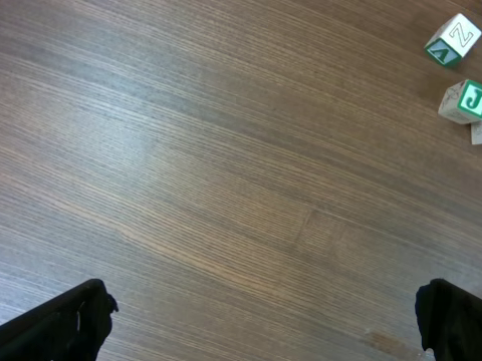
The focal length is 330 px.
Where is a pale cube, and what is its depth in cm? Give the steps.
Position in the image: (452, 41)
Endpoints: (440, 28), (466, 53)
Apparent size = sqrt((466 - 440)^2 + (53 - 28)^2) = 36 px
True size: about 3.4 cm
Distance = focal length * true size / apparent size = 330 * 3.4 / 36 = 31.2 cm
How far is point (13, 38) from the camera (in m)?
0.30
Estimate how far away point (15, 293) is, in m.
0.30
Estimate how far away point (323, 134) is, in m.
0.33
